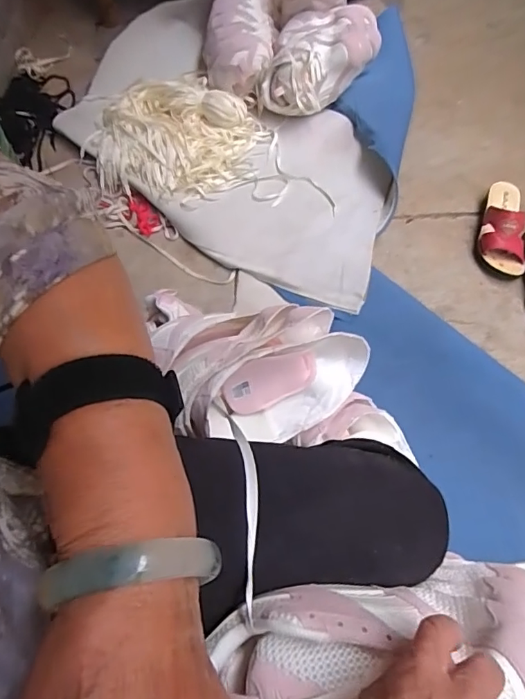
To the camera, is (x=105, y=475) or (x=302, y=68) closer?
(x=105, y=475)

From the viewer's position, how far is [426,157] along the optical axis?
1.060 metres

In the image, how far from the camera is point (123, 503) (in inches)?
6.89

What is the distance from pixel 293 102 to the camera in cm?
100.5

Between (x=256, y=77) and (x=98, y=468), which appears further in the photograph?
(x=256, y=77)

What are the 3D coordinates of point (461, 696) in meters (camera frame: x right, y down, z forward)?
(0.100, 0.174, 0.252)

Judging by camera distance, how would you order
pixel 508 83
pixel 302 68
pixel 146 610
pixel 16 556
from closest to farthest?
pixel 146 610
pixel 16 556
pixel 302 68
pixel 508 83

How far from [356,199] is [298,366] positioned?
48.7 cm

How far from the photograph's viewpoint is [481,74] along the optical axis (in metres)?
1.147

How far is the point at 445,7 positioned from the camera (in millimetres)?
1248

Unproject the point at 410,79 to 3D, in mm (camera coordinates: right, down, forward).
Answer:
(325, -595, 1049)

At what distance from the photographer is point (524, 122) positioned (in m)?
1.076

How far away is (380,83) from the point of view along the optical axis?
1.055m

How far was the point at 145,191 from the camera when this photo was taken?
3.202ft

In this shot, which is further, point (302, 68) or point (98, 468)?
point (302, 68)

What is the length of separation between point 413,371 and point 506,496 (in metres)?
0.233

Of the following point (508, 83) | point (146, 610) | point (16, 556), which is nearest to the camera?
point (146, 610)

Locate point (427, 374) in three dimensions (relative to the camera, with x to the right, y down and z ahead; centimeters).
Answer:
(27.6, 4.1, 81.7)

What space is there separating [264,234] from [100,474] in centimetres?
81.7

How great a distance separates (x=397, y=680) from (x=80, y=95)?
1234 millimetres

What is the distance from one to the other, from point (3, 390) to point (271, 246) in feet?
2.033

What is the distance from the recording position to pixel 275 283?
91.0cm

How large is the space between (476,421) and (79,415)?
72.9 cm
